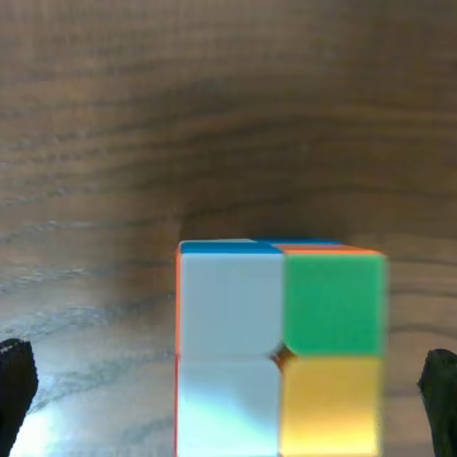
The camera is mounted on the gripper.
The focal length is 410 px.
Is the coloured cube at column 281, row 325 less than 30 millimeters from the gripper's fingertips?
yes
